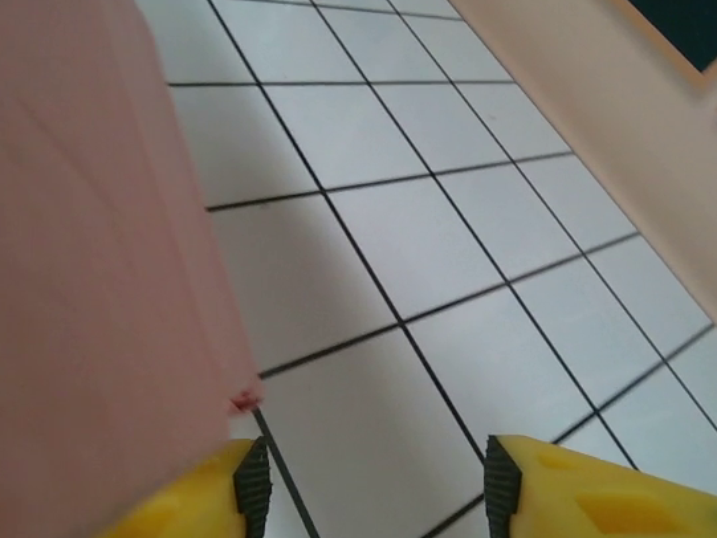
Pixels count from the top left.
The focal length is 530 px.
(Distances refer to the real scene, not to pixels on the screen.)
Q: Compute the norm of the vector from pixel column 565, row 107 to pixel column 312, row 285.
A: 15.3 inches.
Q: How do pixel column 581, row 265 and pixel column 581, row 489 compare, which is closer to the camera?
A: Pixel column 581, row 489.
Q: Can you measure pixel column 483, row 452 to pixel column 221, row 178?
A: 8.4 inches.
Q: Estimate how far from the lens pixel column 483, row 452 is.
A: 10.8 inches.
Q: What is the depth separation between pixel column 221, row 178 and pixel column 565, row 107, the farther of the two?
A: 9.1 inches.
